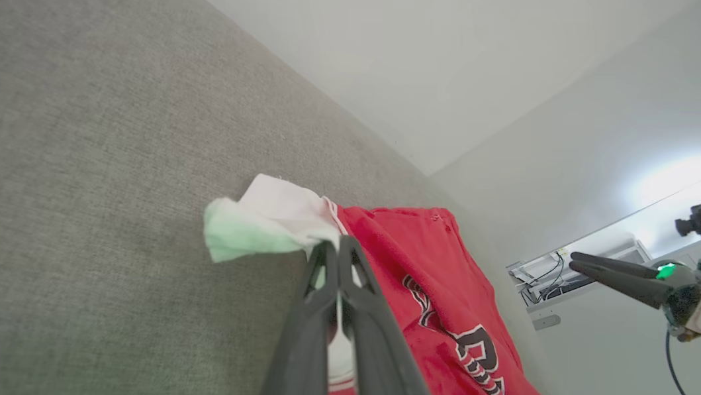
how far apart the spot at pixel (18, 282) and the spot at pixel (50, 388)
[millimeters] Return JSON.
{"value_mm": 38}
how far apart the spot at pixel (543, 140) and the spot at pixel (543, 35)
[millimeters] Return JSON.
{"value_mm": 334}
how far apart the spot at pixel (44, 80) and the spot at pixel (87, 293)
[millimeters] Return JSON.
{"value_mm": 104}
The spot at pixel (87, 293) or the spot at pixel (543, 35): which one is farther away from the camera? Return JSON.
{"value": "spot at pixel (543, 35)"}
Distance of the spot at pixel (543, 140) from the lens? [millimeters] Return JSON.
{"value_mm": 853}
